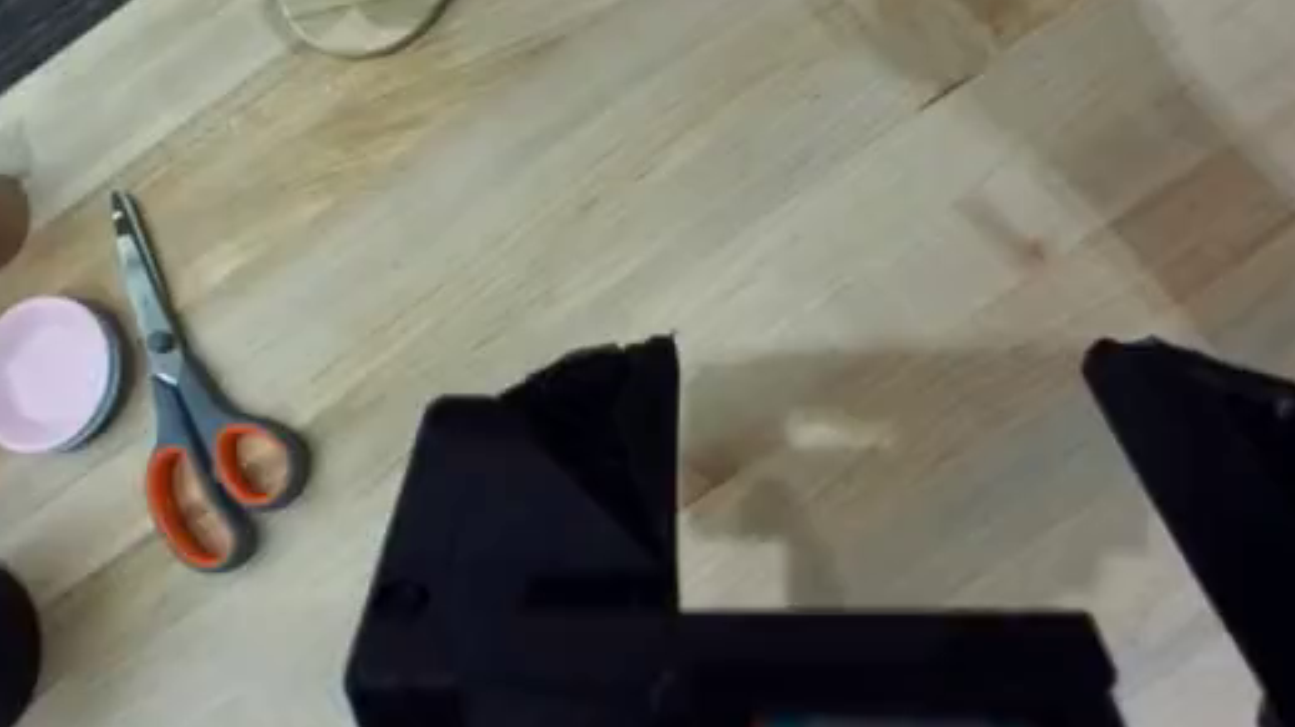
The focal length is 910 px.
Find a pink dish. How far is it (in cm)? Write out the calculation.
Location: (41, 374)
Edges: (49, 297), (49, 451)
Size in pixels = 451 - 297 = 154 px
Actual size ~ 7.9 cm
Distance from the camera = focal length * actual size / size in pixels = 910 * 7.9 / 154 = 46.7 cm
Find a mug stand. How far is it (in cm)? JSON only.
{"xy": [364, 13], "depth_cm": 47.6}
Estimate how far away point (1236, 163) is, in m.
0.393
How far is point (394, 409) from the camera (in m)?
0.442
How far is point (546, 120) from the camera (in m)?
0.456
